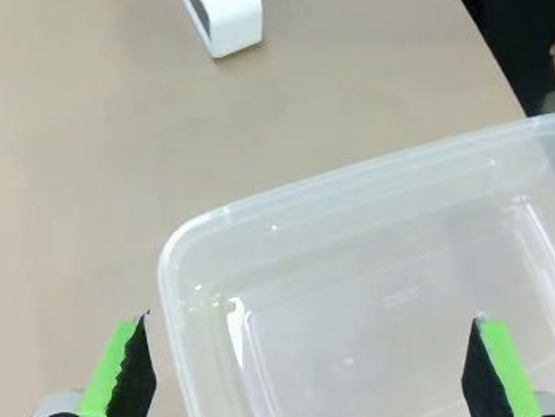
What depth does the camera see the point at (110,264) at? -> 44.6 cm
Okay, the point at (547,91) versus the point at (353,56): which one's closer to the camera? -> the point at (353,56)
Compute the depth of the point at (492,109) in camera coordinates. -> 50.0 cm
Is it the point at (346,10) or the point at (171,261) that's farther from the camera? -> the point at (346,10)
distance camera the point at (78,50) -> 52.3 cm
